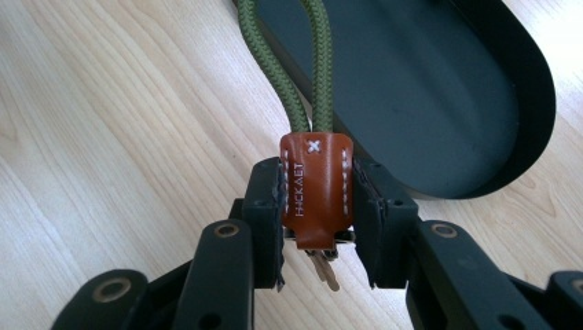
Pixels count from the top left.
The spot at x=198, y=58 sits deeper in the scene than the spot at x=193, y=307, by 177 millimeters.
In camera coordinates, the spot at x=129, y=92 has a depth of 218 millimeters.
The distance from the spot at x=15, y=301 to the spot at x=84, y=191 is 78 millimeters.
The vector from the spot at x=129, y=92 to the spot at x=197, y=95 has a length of 49 millimeters.
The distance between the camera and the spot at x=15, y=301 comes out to 190 millimeters.
